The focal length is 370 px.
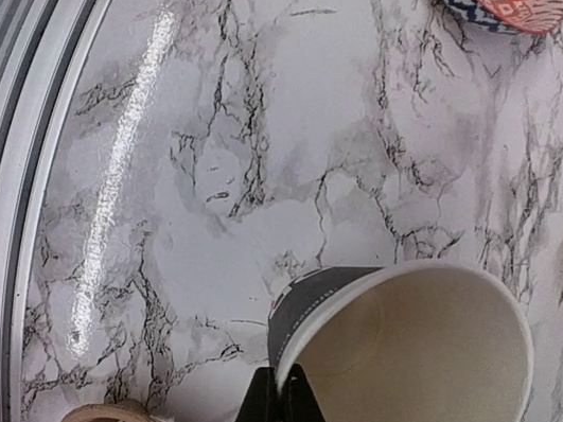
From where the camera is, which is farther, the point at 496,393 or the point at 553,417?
the point at 553,417

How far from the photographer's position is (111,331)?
18.9 cm

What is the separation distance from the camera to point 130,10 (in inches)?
7.18

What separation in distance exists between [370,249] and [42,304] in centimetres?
19.9

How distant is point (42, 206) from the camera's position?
181 mm

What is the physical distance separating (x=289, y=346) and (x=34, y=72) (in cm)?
21.2

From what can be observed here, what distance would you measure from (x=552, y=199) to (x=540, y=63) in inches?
4.33

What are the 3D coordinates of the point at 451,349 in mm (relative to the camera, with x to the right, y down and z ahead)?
(68, 56, 129)

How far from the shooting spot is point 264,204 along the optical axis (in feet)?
0.652

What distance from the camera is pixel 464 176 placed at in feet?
0.713

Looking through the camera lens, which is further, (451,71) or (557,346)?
(557,346)

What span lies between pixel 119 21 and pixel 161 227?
12.5 cm

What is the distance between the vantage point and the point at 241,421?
0.224 ft

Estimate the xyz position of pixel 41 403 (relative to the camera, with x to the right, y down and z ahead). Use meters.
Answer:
(-0.157, 0.129, 0.183)

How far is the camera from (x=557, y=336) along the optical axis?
0.787 ft

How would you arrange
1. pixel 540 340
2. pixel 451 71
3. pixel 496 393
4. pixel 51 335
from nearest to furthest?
1. pixel 496 393
2. pixel 51 335
3. pixel 451 71
4. pixel 540 340

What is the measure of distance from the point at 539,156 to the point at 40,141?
0.340 metres

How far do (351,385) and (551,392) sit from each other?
0.239 m

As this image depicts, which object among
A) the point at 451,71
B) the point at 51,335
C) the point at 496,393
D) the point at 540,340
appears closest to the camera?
the point at 496,393

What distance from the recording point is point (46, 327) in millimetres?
183

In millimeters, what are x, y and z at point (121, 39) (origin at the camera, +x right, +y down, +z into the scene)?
(-93, -99, 183)

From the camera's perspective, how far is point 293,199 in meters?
0.201

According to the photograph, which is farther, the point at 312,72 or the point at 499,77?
the point at 499,77
